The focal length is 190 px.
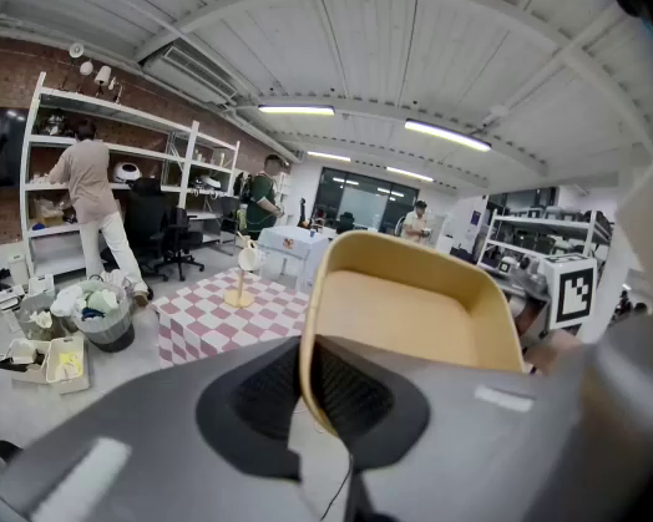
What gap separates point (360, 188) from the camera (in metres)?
5.644

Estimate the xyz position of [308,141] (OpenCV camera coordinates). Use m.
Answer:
(-0.382, -2.967, 4.135)

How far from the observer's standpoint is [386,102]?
2.088 m

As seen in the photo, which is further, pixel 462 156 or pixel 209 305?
pixel 462 156

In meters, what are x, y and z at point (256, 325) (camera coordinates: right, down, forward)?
(-0.291, 0.279, 0.742)

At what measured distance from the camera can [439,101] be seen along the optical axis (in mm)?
1713

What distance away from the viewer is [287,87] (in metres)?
2.107

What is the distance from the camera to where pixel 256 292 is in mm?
983

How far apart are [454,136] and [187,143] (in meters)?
3.847

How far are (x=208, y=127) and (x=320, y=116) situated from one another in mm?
2079

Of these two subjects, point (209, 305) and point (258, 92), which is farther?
point (258, 92)

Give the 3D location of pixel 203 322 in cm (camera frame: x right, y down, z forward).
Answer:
(-48.1, 25.4, 64.2)

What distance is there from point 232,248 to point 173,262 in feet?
4.257

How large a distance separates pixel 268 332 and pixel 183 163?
8.500ft

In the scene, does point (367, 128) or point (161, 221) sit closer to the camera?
point (161, 221)

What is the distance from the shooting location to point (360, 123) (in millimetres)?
2979

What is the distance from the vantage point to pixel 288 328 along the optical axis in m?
0.801

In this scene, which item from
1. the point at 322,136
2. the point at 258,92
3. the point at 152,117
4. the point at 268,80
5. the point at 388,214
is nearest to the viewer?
the point at 152,117

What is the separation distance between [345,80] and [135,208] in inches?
112.44

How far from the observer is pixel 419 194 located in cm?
554.2

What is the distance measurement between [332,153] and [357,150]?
33.24 inches

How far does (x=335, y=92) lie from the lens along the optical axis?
2099 mm

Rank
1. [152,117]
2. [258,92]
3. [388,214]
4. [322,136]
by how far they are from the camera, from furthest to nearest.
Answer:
1. [388,214]
2. [322,136]
3. [258,92]
4. [152,117]
